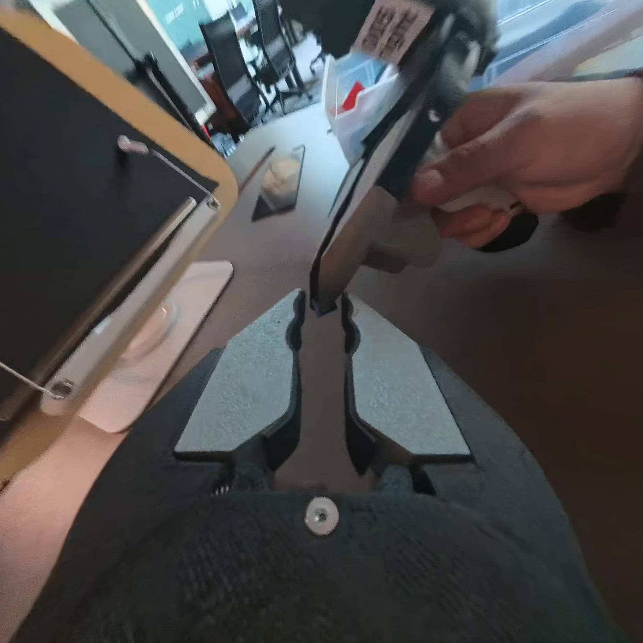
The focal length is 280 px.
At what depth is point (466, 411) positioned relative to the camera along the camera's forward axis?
0.07 m

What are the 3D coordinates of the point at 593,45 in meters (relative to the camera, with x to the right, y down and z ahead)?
(0.218, -0.222, 0.220)

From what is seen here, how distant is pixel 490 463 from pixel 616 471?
123 millimetres

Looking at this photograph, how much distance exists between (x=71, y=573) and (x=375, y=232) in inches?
5.46

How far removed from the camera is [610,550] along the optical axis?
11.6 centimetres

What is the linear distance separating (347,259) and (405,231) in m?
0.04

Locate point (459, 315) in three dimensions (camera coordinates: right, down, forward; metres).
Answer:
(0.100, -0.005, 0.202)

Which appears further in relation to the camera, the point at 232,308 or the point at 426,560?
the point at 232,308

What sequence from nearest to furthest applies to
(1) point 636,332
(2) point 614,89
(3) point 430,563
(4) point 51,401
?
(3) point 430,563 < (2) point 614,89 < (1) point 636,332 < (4) point 51,401

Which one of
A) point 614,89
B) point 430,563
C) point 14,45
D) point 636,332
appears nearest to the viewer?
point 430,563

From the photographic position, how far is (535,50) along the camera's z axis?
0.739 ft

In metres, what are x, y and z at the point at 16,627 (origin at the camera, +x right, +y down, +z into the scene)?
(-0.214, 0.215, 0.204)

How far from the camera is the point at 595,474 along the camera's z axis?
12.9 cm

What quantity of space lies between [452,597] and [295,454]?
0.16 metres

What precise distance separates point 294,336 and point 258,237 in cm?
31.8

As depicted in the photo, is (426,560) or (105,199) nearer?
(426,560)

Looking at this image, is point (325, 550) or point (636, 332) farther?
point (636, 332)

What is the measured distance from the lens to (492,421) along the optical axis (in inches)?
2.79

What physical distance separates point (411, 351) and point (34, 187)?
0.30 meters

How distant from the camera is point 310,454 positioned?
0.19 meters

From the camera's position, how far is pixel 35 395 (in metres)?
0.18

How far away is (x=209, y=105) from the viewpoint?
0.80 m

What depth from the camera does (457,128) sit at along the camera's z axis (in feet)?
0.53
